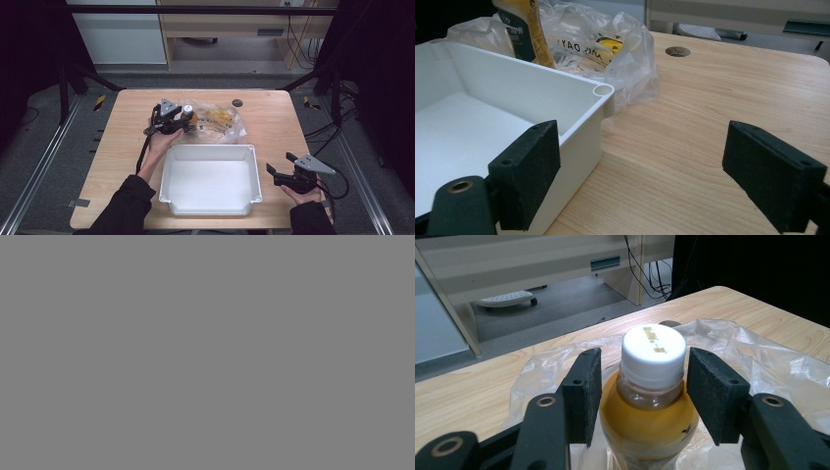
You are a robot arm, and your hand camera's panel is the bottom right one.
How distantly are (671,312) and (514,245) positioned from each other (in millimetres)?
1006

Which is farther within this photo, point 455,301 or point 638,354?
point 455,301

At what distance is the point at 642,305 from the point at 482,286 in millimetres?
1061

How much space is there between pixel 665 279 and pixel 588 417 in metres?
1.803

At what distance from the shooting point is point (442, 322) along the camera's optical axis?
106.4 cm

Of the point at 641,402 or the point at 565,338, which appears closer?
the point at 641,402

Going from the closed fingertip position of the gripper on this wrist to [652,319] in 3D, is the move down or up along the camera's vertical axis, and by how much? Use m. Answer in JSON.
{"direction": "up", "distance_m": 0.074}

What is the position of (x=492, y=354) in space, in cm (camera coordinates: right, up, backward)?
(-77.7, -1.3, -126.3)

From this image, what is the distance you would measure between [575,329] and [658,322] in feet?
3.659

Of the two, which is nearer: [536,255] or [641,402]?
[641,402]

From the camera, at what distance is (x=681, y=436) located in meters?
0.088

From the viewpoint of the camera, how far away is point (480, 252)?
1.011 m

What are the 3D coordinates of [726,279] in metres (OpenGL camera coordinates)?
(0.681, 0.480, -1.385)

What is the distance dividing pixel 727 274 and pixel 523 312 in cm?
148.2

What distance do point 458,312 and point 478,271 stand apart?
0.272 metres

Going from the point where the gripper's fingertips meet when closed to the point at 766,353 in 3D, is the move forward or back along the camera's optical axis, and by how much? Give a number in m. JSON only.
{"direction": "forward", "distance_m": 0.123}

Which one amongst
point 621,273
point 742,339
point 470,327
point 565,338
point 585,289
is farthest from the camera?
point 585,289

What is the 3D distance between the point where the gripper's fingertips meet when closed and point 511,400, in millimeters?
104

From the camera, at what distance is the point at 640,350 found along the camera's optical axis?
7.7 centimetres

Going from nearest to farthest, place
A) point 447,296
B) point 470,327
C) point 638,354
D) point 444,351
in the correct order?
point 638,354 → point 447,296 → point 444,351 → point 470,327

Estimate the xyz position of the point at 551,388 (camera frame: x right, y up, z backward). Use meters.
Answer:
(-0.065, -0.032, -0.194)

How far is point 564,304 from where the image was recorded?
5.672ft

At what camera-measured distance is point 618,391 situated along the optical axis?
0.303 ft

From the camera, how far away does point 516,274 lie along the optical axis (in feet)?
3.756

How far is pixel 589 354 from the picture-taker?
94mm

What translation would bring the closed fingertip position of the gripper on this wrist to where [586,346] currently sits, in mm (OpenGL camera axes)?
(-49, 15, -118)

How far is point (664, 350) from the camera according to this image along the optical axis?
7.7cm
